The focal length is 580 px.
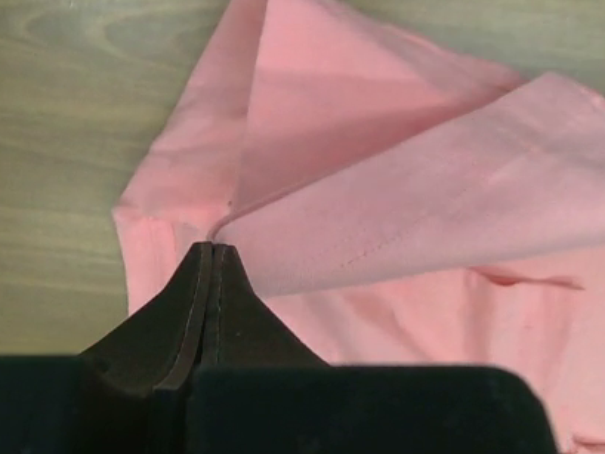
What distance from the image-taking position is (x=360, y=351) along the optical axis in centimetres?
31.3

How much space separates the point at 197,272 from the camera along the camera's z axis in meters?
0.119

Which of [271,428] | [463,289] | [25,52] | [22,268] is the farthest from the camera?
[463,289]

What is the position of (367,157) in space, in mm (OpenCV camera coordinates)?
(31, -34, 282)

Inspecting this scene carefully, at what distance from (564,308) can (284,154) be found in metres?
0.169

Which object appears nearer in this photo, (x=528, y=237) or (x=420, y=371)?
(x=420, y=371)

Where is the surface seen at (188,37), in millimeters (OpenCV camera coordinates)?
(-52, -87, 258)

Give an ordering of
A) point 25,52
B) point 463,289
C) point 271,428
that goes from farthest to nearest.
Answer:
point 463,289
point 25,52
point 271,428

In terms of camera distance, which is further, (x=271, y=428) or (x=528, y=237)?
(x=528, y=237)

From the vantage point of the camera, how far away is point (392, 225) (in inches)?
11.35

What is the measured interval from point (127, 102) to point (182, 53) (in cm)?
3.5

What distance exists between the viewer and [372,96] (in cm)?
27.3

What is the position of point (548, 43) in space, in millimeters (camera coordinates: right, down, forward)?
(114, -86, 276)

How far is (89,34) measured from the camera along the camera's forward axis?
0.253m

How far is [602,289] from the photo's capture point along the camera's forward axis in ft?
1.053

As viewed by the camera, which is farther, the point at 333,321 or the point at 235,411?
the point at 333,321

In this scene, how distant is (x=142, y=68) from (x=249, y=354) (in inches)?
8.36

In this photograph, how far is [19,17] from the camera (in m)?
0.247

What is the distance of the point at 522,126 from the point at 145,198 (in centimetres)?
18.3

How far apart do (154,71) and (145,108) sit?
1.8 cm

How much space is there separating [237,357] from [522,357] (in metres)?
0.279

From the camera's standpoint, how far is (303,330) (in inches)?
11.93

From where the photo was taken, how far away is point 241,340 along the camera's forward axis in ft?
0.282
